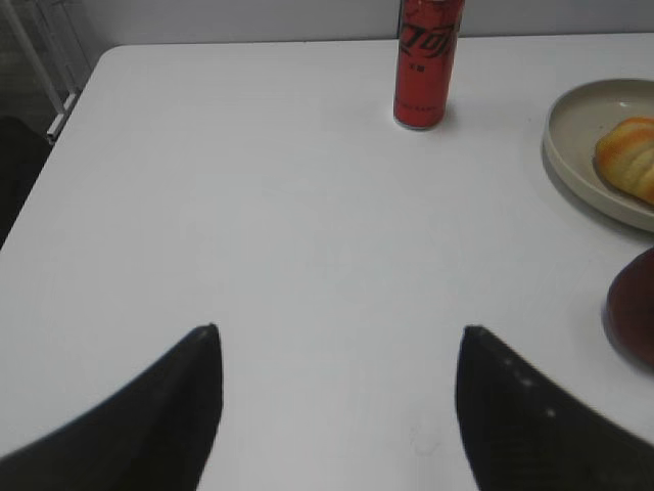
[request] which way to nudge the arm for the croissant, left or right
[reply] Right.
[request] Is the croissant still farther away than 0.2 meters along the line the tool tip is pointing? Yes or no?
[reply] Yes.
